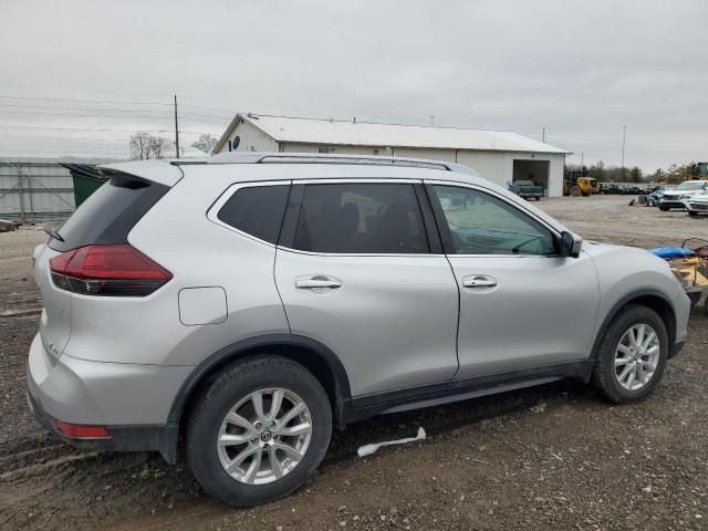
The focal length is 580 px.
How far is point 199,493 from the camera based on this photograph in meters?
3.17

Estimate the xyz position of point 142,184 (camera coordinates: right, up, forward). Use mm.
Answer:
(-1073, 412, 2926)

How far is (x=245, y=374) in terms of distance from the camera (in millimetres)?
2818

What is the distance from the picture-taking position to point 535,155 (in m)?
49.2

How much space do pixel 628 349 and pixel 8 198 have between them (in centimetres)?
2499

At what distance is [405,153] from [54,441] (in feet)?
129

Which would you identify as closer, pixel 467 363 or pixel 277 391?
pixel 277 391

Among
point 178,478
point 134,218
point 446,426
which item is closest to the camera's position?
point 134,218

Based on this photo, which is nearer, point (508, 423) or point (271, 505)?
point (271, 505)

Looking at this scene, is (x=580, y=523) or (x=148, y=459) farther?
(x=148, y=459)

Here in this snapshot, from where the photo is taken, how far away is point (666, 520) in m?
2.92

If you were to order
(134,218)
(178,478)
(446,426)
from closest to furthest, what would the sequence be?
(134,218)
(178,478)
(446,426)

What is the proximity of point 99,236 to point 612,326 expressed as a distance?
11.2 ft

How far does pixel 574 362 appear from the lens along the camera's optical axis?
4.00m

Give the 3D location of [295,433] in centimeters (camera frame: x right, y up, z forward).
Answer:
(-30, -87, 300)

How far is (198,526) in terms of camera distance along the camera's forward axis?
2.87 metres

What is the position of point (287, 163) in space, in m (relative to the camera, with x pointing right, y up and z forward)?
(-0.38, 0.58, 3.25)

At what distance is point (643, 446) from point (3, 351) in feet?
17.7

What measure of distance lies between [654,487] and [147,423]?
2736 mm

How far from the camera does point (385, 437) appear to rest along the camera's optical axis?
3854 mm

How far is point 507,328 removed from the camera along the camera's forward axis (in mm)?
3621

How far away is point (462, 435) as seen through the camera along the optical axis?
386 centimetres

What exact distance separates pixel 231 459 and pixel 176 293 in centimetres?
90
